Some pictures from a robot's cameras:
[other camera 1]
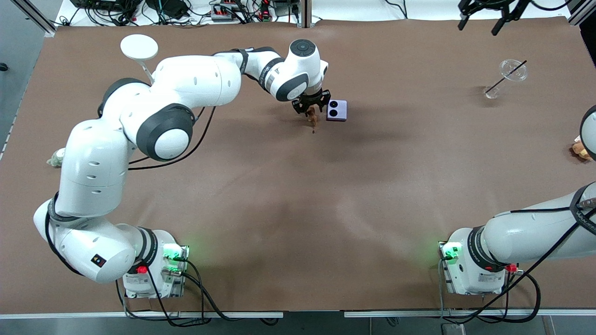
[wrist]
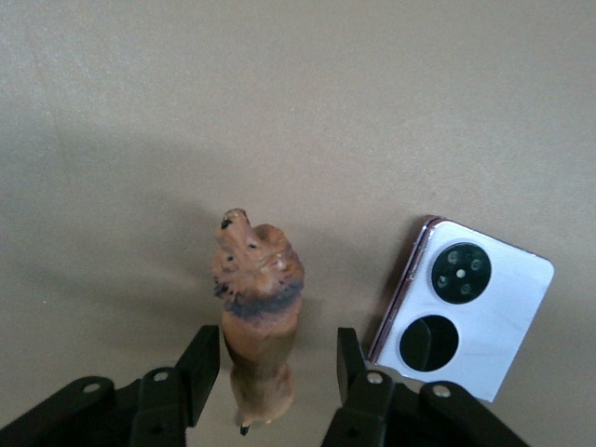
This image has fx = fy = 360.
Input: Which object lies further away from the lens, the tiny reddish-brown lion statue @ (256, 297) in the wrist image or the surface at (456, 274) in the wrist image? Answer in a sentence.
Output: Of the tiny reddish-brown lion statue @ (256, 297) in the wrist image and the surface at (456, 274) in the wrist image, the camera is farther from the surface at (456, 274) in the wrist image.
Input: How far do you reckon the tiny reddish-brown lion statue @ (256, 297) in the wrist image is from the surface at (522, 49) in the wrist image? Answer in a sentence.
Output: The estimated distance from the surface at (522, 49) in the wrist image to the tiny reddish-brown lion statue @ (256, 297) in the wrist image is 7.0 inches.
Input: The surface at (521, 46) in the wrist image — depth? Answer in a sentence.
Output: The surface at (521, 46) in the wrist image lies at roughly 6.9 inches from the camera.
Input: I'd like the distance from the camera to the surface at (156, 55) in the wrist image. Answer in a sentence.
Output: From where the picture was taken, the surface at (156, 55) in the wrist image is about 6.4 inches away.
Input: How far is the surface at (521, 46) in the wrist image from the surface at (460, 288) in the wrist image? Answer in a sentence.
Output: The direct distance between the surface at (521, 46) in the wrist image and the surface at (460, 288) in the wrist image works out to 4.8 inches.
